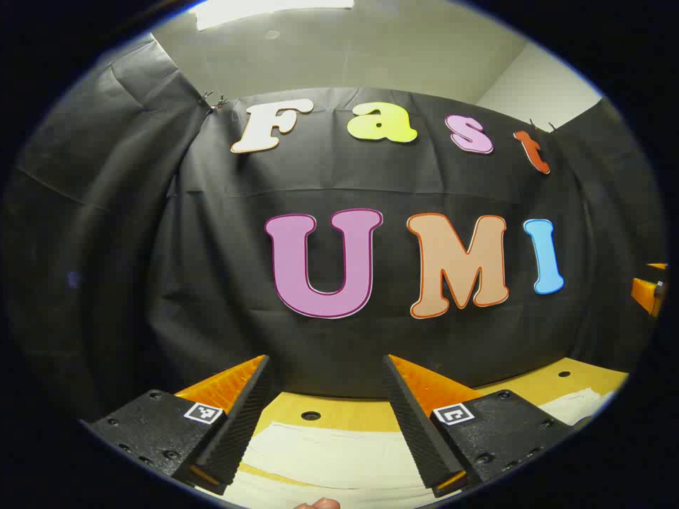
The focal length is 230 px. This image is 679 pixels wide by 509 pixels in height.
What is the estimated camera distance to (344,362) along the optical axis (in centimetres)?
56.1

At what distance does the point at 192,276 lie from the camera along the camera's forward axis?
0.580 m

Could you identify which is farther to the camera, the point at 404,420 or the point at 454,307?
the point at 454,307

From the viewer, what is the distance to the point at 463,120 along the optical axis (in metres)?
0.658

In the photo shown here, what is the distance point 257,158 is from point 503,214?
820 millimetres

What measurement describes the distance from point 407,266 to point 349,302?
182 millimetres

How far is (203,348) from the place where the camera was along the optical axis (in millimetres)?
555

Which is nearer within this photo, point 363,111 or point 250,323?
point 250,323

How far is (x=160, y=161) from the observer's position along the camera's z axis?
58.4 centimetres

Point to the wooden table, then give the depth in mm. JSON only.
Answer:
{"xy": [338, 413], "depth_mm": 485}

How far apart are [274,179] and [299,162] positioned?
0.095 m

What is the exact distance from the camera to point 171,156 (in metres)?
0.633

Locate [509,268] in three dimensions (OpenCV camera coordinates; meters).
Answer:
(0.516, 0.044, 0.545)

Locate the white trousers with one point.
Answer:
(331, 459)

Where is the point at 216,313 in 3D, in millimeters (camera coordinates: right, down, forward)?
(-362, 197, 575)

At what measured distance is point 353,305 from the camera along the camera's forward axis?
1.828 ft

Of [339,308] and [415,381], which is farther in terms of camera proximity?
[339,308]

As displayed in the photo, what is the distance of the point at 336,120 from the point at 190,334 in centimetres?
94.0

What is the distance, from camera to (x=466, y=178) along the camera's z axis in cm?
61.1
